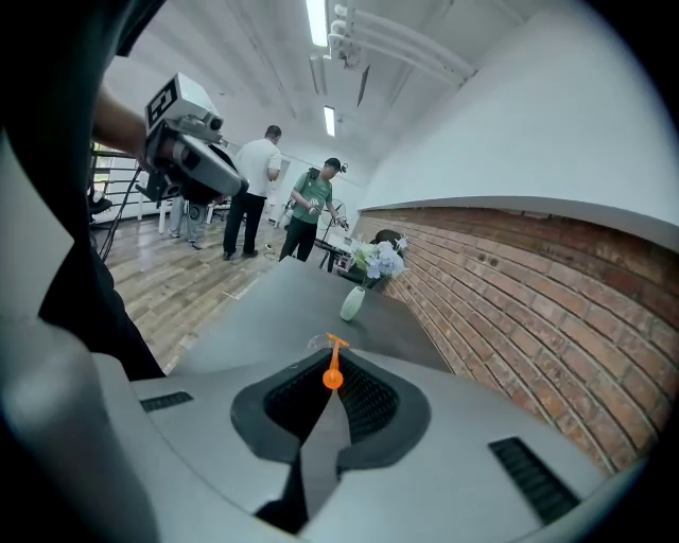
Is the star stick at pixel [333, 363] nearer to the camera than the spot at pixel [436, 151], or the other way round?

the star stick at pixel [333, 363]

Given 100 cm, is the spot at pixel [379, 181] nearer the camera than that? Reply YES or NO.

NO

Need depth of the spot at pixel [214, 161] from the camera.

12.6 cm

